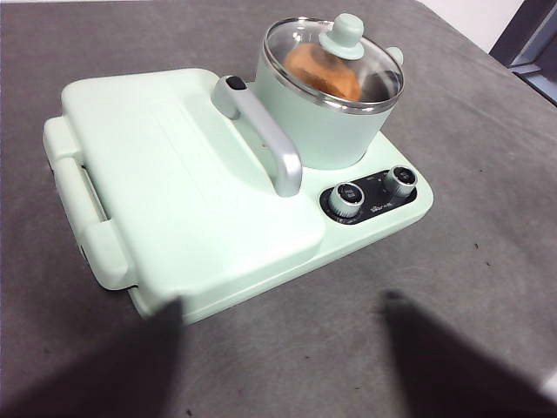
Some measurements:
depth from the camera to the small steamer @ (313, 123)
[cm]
39.0 centimeters

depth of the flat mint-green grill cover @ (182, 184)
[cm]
33.7 centimeters

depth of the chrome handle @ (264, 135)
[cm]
34.8 centimeters

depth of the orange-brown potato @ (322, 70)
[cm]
41.5 centimeters

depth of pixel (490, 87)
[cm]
82.0 centimeters

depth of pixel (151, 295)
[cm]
28.3 centimeters

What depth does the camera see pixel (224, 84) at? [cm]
38.2 centimeters

